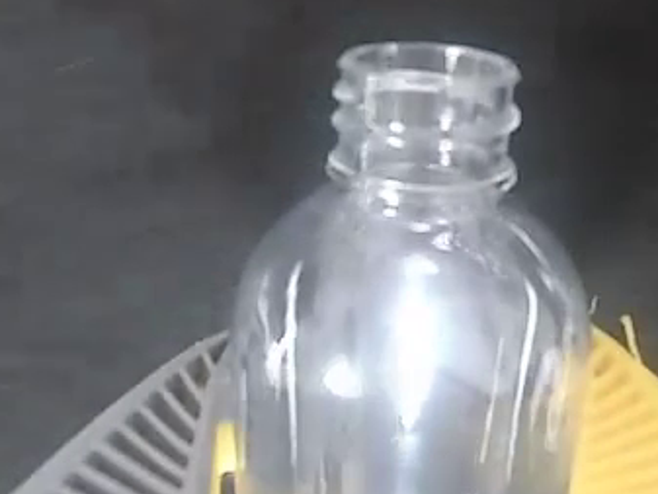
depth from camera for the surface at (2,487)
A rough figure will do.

I'd estimate 17cm.

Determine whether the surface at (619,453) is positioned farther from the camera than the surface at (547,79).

nope

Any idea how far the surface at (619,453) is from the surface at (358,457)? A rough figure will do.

About 3cm.

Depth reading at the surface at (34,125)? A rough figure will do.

That's 15cm.

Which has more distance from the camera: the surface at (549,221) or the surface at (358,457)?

Farther: the surface at (549,221)

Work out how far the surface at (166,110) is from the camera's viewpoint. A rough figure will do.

Somewhere near 14cm.

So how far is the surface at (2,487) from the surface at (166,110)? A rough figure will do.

They're about 8cm apart.

